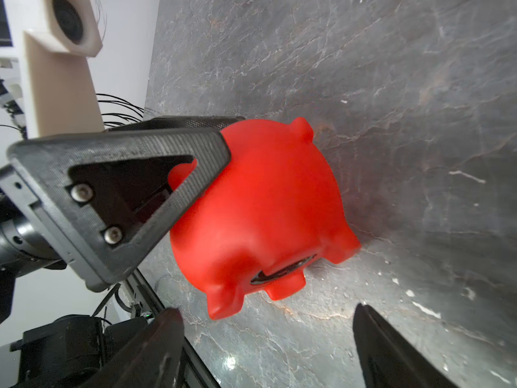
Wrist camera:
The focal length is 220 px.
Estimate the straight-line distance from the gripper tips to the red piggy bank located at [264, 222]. 38 mm
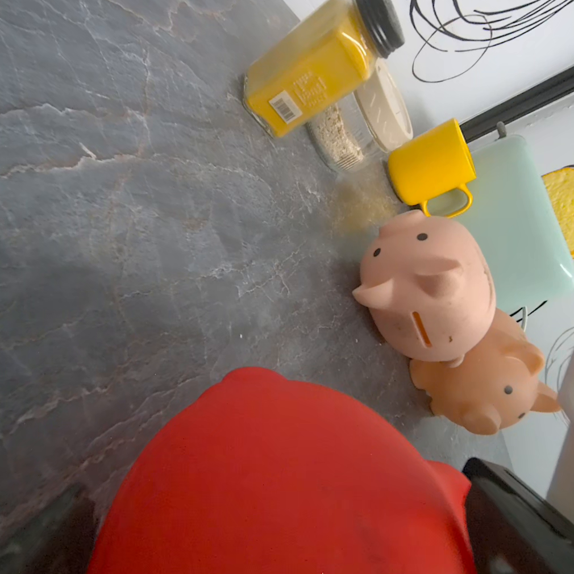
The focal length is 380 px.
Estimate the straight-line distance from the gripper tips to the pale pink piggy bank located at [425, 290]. 217 mm
